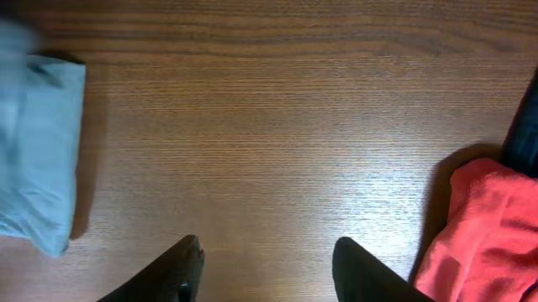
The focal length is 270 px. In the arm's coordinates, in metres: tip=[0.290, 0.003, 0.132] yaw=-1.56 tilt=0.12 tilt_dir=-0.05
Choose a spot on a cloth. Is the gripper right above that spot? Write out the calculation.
Cloth: at (479, 267)
Going straight down, the gripper lands at: (266, 139)
Gap right in the picture ≈ 0.184 m
Gap up in the picture ≈ -0.105 m
Picture right, in the arm's axes = (cos(yaw), sin(yaw)) = (cos(-1.56), sin(-1.56)) = (0.011, -1.000)
Picture up, in the arm's axes = (-sin(yaw), cos(yaw)) = (1.000, 0.011)
Move = gap right × picture right + gap up × picture up = 0.184 × (0.011, -1.000) + (-0.105) × (1.000, 0.011) = (-0.103, -0.185) m
Goal = tip + move = (0.290, 0.003) + (-0.103, -0.185) = (0.187, -0.182) m
Distance to move = √((-0.103)² + (-0.185)²) = 0.212 m
Lined up (within 0.02 m)? 0.212 ≥ 0.02, so no
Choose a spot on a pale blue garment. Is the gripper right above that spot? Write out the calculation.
Pale blue garment: at (42, 80)
Going straight down, the gripper lands at: (266, 139)
Gap right in the picture ≈ -0.164 m
Gap up in the picture ≈ 0.050 m
Picture right, in the arm's axes = (cos(yaw), sin(yaw)) = (cos(-1.56), sin(-1.56)) = (0.011, -1.000)
Picture up, in the arm's axes = (-sin(yaw), cos(yaw)) = (1.000, 0.011)
Move = gap right × picture right + gap up × picture up = -0.164 × (0.011, -1.000) + 0.050 × (1.000, 0.011) = (0.048, 0.165) m
Goal = tip + move = (0.290, 0.003) + (0.048, 0.165) = (0.338, 0.168) m
Distance to move = √(0.048² + 0.165²) = 0.172 m
Lined up (within 0.02 m)? 0.172 ≥ 0.02, so no
